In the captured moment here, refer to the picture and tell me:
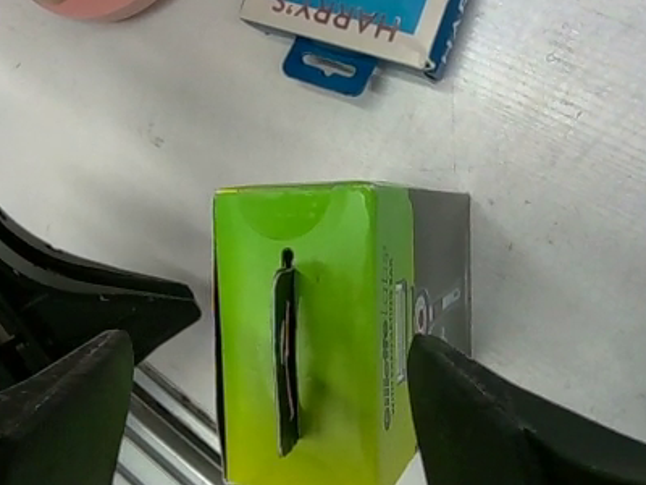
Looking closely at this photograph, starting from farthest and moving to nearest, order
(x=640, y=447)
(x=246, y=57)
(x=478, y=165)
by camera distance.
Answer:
(x=246, y=57), (x=478, y=165), (x=640, y=447)

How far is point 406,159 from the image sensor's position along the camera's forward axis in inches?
14.21

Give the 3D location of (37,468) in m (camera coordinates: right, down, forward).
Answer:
(-0.042, 0.034, 0.090)

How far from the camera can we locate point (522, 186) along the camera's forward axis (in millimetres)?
339

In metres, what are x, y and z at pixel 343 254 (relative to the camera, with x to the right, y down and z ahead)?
(0.006, 0.004, 0.185)

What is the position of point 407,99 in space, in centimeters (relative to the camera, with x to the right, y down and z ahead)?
(4.6, -7.9, 35.9)

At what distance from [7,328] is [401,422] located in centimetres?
18.2

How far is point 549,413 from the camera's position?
95mm

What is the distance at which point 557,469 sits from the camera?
0.072 m

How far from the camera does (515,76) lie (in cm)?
33.8

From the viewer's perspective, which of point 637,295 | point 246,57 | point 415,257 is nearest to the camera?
point 415,257

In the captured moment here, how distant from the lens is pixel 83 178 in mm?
447

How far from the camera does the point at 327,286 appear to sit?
18.7 cm

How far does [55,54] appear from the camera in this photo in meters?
0.450

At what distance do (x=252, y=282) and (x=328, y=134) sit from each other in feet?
0.650

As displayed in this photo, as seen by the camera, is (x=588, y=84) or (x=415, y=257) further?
(x=588, y=84)

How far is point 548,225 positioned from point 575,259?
0.85 inches

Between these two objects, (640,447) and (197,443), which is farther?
(197,443)

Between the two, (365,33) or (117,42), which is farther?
(117,42)

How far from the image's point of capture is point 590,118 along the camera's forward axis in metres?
0.326

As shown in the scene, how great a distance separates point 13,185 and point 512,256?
36.5 cm

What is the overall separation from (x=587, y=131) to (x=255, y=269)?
210 mm

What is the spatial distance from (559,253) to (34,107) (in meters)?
0.374
